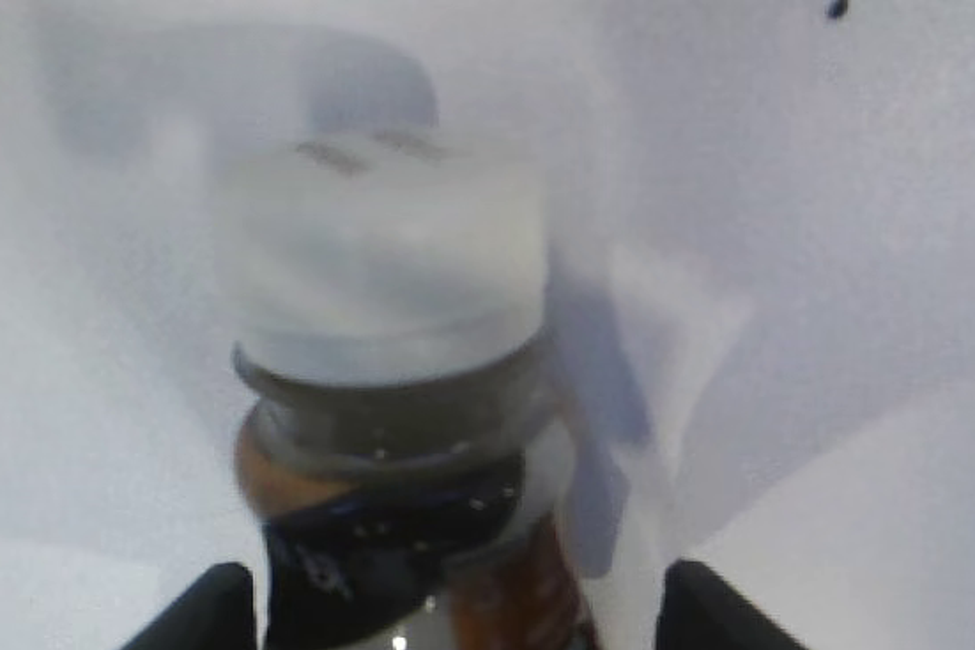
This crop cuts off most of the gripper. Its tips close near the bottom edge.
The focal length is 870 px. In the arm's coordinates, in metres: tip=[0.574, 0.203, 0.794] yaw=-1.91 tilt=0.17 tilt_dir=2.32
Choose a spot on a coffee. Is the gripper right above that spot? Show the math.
Coffee: pixel (407, 620)
Where the gripper would land: (458, 625)
Error right in the picture ≈ -0.004 m
Error up in the picture ≈ 0.025 m
Picture right, in the arm's axes = (cos(yaw), sin(yaw)) = (cos(-1.91), sin(-1.91)) = (-0.333, -0.943)
Picture up, in the arm's axes = (-sin(yaw), cos(yaw)) = (0.943, -0.333)
Move = error right × picture right + error up × picture up = -0.004 × (-0.333, -0.943) + 0.025 × (0.943, -0.333) = (0.025, -0.005) m
Target = tip + move = (0.574, 0.203) + (0.025, -0.005) = (0.599, 0.198) m
Distance to move = √(0.025² + (-0.005)²) = 0.025 m
Lined up (within 0.02 m)? 0.025 ≥ 0.02, so no
